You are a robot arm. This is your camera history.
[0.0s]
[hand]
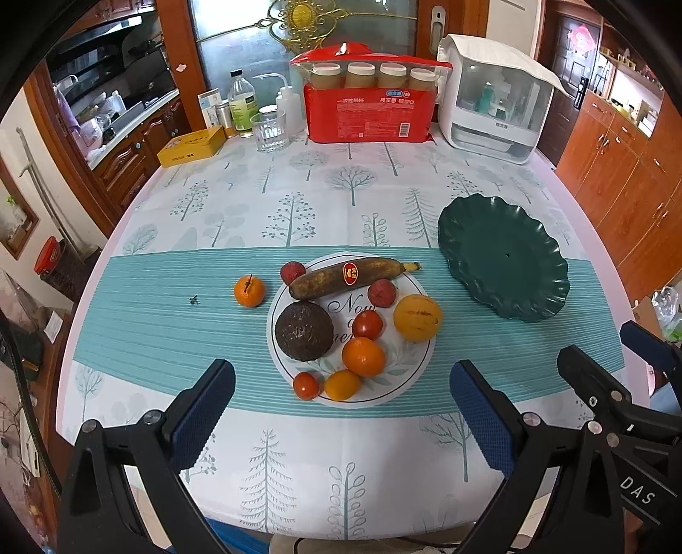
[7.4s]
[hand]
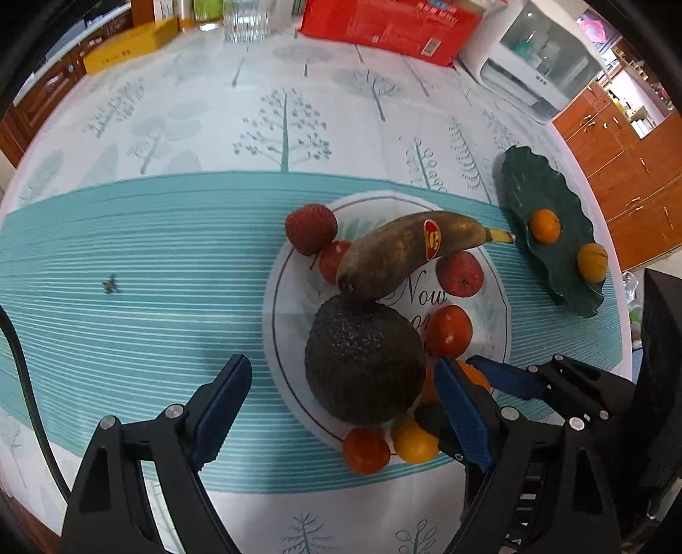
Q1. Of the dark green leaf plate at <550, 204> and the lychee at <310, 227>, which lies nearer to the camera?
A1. the lychee

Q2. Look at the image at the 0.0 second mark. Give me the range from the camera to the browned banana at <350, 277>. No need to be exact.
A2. approximately 30 cm

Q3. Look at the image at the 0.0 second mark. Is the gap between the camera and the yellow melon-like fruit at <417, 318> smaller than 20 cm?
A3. no

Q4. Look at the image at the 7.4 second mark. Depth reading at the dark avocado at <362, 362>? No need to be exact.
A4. approximately 11 cm

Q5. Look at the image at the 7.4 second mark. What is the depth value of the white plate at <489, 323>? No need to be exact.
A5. approximately 19 cm

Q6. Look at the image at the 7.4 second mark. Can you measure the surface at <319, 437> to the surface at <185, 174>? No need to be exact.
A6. approximately 21 cm

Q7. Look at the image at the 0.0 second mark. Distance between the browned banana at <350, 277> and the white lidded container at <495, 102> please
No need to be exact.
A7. approximately 54 cm

